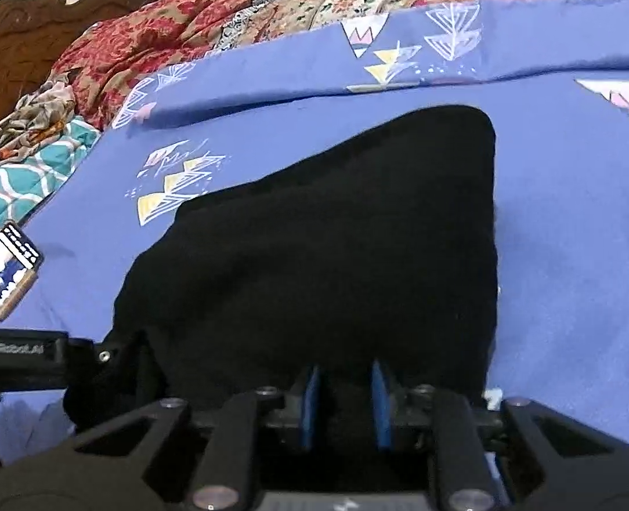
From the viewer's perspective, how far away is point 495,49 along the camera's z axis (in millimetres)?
449

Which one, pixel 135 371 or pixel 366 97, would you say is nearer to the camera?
pixel 135 371

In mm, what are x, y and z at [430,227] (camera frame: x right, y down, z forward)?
(44, -11, 159)

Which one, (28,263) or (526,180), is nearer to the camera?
(526,180)

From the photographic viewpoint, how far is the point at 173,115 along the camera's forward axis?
723 millimetres

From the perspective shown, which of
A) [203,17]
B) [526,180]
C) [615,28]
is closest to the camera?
[526,180]

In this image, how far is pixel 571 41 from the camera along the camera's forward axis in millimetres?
393

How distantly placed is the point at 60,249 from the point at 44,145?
0.464 metres

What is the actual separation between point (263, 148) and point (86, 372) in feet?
1.160

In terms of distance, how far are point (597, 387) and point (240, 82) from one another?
654 millimetres

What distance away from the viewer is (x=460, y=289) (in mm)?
148

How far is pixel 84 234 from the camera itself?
1.571ft

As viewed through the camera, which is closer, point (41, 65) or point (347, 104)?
point (347, 104)

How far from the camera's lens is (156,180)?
0.515 metres

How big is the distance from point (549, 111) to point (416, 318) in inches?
12.24

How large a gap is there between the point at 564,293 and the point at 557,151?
154 millimetres

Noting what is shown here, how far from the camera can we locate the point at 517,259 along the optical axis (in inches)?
8.72

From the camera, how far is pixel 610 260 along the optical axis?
0.625 feet

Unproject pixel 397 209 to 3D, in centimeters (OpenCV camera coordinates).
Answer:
(3.2, -1.8, 16.6)

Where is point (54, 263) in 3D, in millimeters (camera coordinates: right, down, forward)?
(-320, 7, 463)

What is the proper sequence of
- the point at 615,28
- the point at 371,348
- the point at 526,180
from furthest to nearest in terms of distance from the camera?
the point at 615,28 > the point at 526,180 > the point at 371,348

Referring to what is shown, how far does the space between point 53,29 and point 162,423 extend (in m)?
1.473

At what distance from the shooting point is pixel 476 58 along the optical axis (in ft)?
1.511
